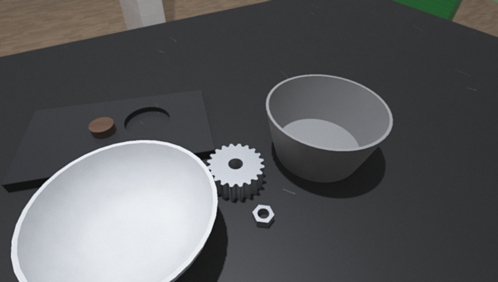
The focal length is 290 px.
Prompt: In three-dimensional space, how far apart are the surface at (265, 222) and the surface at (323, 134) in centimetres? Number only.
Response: 13.0

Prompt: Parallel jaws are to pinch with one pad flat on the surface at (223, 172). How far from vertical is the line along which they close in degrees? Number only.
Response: 0

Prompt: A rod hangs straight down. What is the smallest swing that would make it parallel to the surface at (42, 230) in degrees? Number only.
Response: 24

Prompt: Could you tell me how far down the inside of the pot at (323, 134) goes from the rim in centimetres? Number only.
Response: 5.1

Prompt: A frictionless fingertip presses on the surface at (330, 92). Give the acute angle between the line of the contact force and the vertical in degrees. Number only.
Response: 77

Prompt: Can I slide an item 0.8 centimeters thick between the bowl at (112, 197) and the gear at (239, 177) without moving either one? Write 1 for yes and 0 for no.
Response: 1

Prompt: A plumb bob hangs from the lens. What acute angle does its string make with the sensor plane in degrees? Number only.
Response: 44

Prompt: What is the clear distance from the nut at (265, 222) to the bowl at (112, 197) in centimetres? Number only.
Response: 4.0

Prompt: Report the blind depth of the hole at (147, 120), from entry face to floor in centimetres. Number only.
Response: 0.7

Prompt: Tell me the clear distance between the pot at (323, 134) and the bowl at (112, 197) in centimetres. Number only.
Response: 6.9

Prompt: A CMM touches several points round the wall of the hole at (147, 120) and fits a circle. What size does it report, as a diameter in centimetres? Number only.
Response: 5.0

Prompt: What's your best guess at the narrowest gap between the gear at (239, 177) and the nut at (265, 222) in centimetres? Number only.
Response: 1.5

